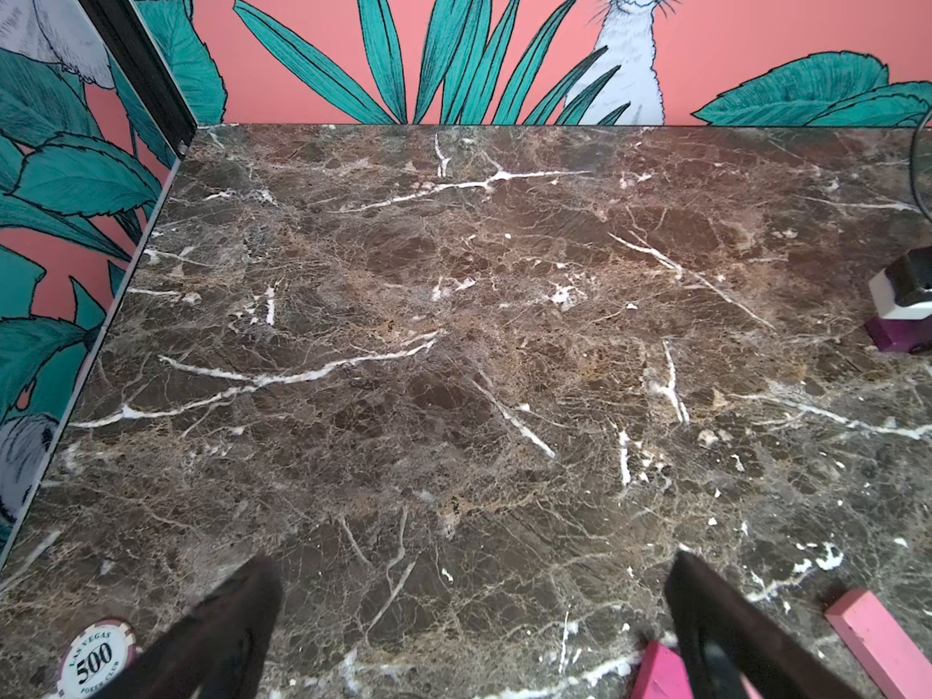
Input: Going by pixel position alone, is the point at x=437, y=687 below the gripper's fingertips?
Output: Yes.
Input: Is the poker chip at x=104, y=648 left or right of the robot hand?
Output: Left!
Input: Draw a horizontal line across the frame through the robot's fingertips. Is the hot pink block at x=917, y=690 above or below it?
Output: The hot pink block at x=917, y=690 appears below the robot's fingertips in the frame.
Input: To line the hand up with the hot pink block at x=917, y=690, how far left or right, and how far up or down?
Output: 260 millimeters to the right and 185 millimeters down, roughly.
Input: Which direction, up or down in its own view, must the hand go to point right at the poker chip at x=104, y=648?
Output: It's down.
